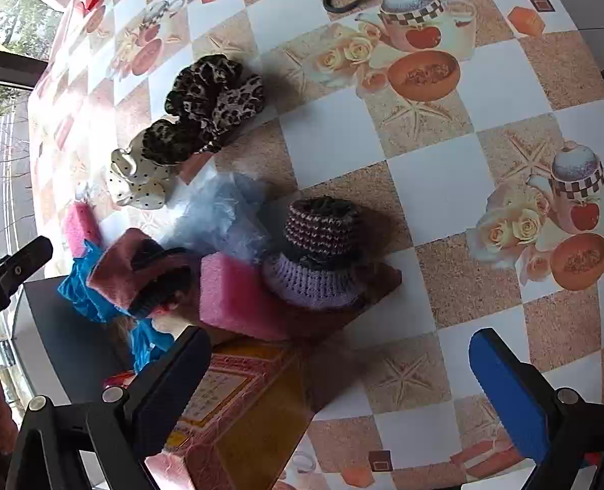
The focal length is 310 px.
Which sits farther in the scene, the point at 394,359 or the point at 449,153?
the point at 394,359

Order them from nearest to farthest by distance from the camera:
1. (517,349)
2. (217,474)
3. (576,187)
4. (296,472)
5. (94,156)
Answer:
(217,474), (576,187), (517,349), (296,472), (94,156)

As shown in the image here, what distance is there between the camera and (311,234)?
0.169 metres

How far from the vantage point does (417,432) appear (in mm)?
208

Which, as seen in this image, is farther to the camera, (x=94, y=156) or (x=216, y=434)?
(x=94, y=156)

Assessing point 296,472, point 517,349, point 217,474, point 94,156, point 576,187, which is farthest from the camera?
point 94,156

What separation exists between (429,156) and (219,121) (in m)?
0.149

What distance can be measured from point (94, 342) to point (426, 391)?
0.374 meters

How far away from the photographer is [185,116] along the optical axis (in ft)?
0.708

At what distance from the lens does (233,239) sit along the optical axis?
7.96 inches

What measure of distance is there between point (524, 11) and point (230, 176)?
0.852 ft

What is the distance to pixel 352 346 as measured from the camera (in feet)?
0.728

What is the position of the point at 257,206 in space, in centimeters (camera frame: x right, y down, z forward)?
(-3.1, -2.6, 21.2)

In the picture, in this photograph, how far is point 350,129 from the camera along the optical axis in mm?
206

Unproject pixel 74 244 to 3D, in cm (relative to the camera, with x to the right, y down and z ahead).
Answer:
(-28.9, 0.1, 31.6)

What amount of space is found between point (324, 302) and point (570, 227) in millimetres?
178

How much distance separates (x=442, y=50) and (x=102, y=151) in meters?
0.371

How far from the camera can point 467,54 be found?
0.167 metres

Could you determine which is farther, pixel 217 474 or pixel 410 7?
pixel 410 7

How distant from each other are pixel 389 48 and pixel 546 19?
0.137 m

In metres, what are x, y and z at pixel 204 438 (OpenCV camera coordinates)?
(-0.046, 0.086, 0.116)

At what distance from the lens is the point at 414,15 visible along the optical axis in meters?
0.176

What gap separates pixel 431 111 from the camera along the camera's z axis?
0.183 m
